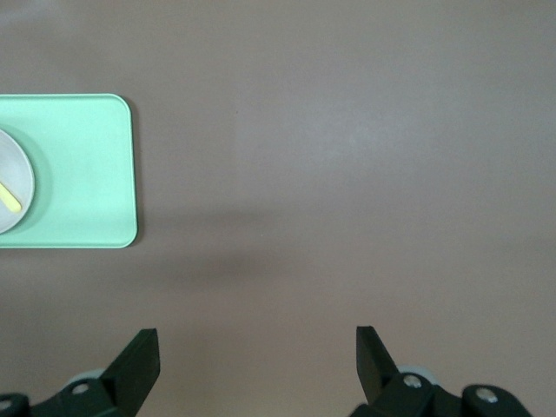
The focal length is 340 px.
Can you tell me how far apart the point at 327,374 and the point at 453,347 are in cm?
23.9

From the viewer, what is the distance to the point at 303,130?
1.870 feet

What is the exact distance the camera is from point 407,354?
617 mm

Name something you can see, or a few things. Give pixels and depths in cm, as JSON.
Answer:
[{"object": "plate", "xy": [13, 186], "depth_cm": 58.9}, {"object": "tray", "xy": [79, 174], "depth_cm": 58.7}]

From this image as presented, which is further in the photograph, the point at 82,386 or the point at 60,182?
the point at 60,182

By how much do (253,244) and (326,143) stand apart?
0.216 m

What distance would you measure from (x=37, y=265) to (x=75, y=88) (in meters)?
0.328

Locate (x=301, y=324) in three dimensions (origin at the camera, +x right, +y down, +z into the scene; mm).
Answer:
(40, 210, 615)

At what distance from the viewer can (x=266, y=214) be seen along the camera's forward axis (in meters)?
0.590

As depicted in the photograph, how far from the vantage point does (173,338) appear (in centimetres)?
62.5

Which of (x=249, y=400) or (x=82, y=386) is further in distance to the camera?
(x=249, y=400)

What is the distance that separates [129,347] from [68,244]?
575 mm

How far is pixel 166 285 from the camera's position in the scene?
0.612 m

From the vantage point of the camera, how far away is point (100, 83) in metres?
0.568

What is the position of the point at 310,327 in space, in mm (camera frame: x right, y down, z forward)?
(56, 215, 615)

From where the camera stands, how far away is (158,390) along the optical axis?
0.640 meters

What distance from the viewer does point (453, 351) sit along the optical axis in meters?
0.614
